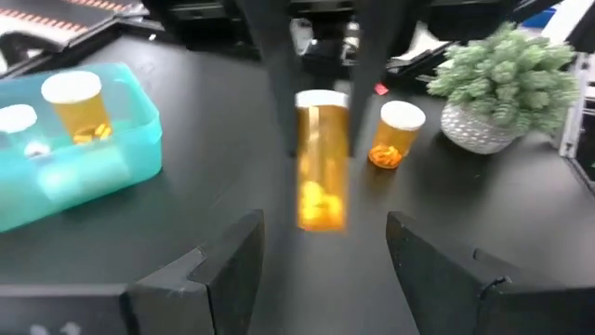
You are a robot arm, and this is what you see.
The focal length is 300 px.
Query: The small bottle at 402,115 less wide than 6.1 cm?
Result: yes
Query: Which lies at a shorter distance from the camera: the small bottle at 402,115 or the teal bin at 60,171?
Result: teal bin
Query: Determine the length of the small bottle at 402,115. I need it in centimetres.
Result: 7.6
